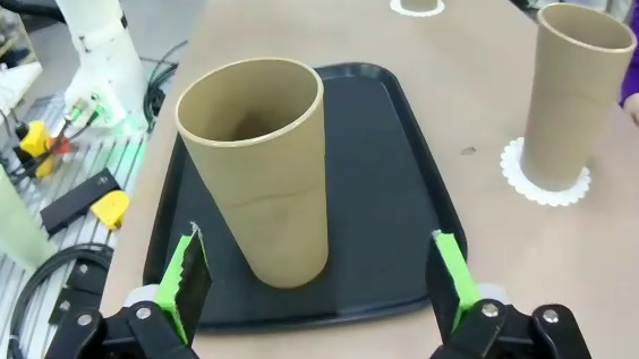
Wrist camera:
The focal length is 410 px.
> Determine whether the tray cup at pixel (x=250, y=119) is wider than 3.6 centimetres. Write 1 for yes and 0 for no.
1
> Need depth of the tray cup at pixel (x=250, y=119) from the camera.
28.3 centimetres
